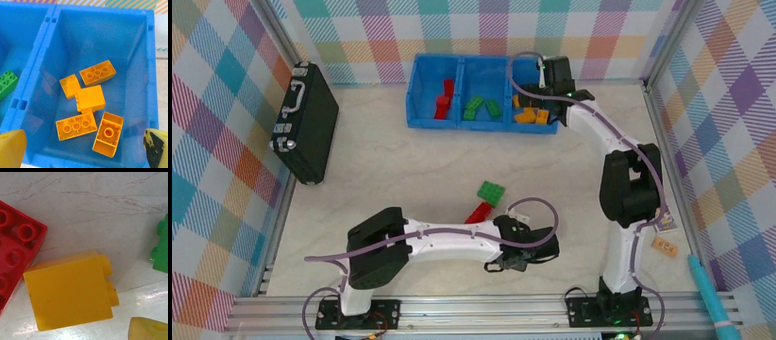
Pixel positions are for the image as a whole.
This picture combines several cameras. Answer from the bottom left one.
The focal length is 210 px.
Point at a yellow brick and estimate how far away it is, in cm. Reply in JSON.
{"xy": [70, 292], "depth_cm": 10.2}
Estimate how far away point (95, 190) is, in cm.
12.6
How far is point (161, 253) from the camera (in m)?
0.112
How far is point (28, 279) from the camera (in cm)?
10.4
